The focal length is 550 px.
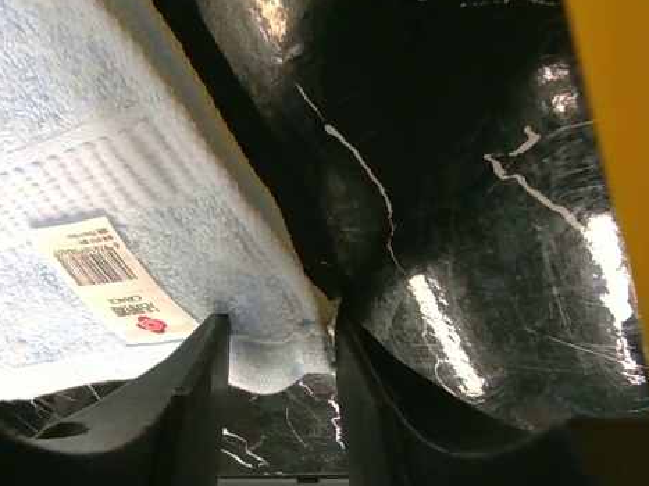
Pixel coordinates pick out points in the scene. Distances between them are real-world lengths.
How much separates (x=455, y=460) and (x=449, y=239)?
0.080 metres

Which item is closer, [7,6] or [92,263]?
[7,6]

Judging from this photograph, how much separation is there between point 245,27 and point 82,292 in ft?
0.293

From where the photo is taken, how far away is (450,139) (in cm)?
10.7

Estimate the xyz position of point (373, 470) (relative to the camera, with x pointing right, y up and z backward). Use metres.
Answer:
(0.008, -0.038, -0.091)

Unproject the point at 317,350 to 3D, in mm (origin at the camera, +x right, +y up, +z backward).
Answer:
(-2, -29, -147)

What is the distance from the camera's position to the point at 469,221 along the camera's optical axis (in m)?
0.120

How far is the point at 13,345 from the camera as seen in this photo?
175mm

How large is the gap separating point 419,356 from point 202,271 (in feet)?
0.213

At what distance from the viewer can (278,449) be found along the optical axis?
0.208 metres

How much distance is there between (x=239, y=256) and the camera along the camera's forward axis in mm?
127

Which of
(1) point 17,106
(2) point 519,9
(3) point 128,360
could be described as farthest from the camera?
(3) point 128,360

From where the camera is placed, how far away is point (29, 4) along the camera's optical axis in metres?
0.096

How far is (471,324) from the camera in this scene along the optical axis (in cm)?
14.0

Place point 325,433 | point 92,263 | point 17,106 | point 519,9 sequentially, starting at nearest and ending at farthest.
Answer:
point 519,9 < point 17,106 < point 92,263 < point 325,433

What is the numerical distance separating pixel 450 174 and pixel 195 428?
0.070 metres

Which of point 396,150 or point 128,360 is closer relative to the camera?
point 396,150

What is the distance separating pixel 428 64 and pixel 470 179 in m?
0.026

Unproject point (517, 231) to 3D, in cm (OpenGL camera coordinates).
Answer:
(4.1, 0.2, -11.9)

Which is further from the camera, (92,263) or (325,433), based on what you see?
(325,433)

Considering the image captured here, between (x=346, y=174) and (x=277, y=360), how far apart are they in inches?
2.42

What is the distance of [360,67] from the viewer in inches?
3.98

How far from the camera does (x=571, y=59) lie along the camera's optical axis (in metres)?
0.093
